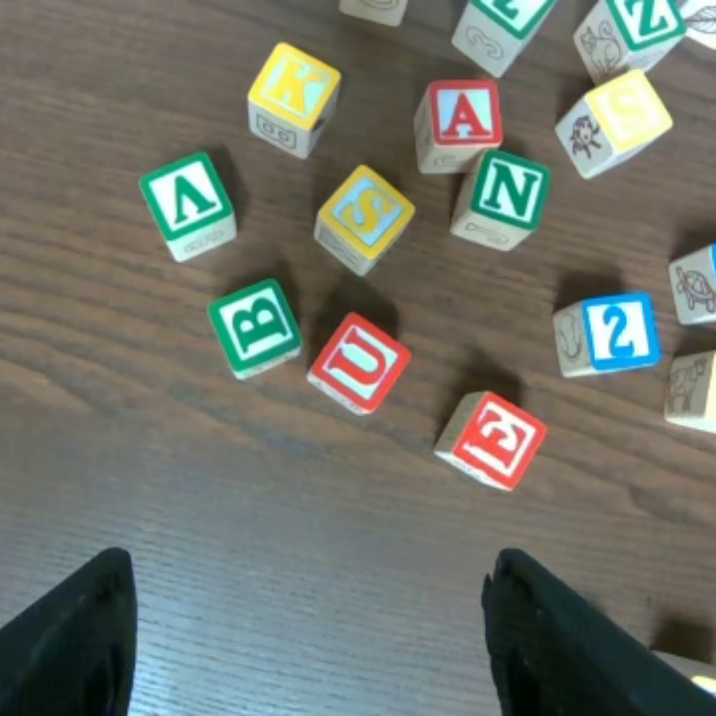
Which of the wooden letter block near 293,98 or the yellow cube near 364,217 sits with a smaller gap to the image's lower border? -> the yellow cube
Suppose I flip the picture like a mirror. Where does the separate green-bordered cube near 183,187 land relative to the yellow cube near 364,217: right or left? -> right
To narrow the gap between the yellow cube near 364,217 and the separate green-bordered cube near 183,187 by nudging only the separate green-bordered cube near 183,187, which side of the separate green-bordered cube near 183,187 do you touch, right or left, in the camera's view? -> left
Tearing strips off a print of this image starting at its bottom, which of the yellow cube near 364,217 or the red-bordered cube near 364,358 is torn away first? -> the red-bordered cube
